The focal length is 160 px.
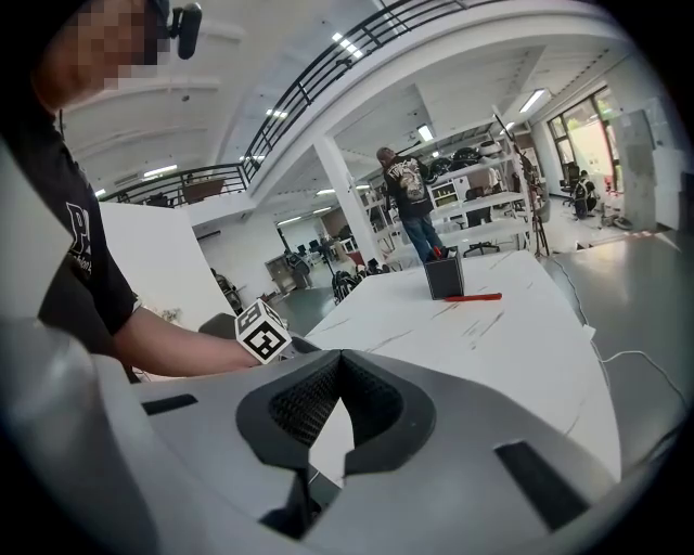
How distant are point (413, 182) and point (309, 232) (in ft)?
14.29

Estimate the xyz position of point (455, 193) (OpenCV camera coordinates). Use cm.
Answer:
(419.3, -302.7, 519.6)

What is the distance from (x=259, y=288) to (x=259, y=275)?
1.283 ft

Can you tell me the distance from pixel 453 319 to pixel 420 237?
1524 millimetres

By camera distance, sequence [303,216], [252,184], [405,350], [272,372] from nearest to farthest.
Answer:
1. [272,372]
2. [405,350]
3. [252,184]
4. [303,216]

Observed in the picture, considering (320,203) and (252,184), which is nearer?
(252,184)

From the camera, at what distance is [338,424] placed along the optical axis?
215 millimetres

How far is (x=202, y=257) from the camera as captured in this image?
1564 millimetres

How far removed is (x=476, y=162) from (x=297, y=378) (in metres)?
2.25

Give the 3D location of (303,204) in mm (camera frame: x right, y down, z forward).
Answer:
(-1345, -2163, 4856)

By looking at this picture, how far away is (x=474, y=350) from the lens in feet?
0.77

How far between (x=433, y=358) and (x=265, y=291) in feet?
16.82

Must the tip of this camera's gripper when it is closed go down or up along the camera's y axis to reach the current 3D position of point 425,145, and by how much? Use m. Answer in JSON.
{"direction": "up", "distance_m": 1.496}

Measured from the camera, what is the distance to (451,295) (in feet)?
1.27

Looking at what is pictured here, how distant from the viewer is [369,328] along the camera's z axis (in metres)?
0.44

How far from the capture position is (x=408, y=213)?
1.58m

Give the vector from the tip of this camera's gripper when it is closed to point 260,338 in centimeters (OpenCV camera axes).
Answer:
(-12.8, 5.2, 12.7)

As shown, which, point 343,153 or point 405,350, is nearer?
point 405,350

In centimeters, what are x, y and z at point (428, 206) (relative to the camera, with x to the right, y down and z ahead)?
(89.1, -71.3, 158.0)

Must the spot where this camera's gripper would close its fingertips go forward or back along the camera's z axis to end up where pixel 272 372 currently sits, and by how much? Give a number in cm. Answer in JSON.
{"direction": "back", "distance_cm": 3.4}

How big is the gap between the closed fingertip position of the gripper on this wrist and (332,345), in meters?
0.36

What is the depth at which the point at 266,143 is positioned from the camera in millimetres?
2670

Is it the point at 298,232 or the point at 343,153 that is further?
the point at 298,232

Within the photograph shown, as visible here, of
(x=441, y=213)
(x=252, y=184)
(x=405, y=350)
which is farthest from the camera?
(x=252, y=184)

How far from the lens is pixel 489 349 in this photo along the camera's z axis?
21.7 cm

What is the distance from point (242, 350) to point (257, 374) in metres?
0.24

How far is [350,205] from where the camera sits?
2.23m
